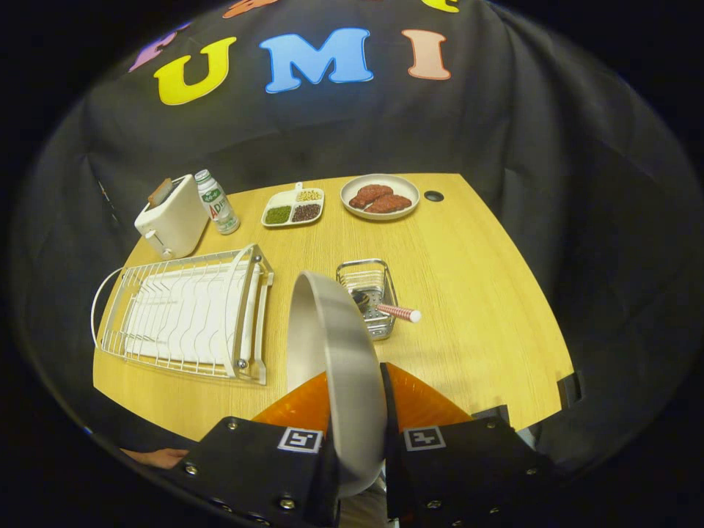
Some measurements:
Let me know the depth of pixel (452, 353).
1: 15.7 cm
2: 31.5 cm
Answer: 2: 31.5 cm
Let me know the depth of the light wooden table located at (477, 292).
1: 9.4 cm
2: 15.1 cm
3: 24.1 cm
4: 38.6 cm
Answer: 4: 38.6 cm
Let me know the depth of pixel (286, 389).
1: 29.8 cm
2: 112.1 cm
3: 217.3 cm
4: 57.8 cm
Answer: 1: 29.8 cm
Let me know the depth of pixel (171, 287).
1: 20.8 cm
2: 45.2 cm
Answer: 2: 45.2 cm
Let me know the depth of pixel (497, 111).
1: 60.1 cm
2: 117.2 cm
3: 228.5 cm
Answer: 1: 60.1 cm
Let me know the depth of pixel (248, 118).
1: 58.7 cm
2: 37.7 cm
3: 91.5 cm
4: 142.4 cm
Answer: 1: 58.7 cm
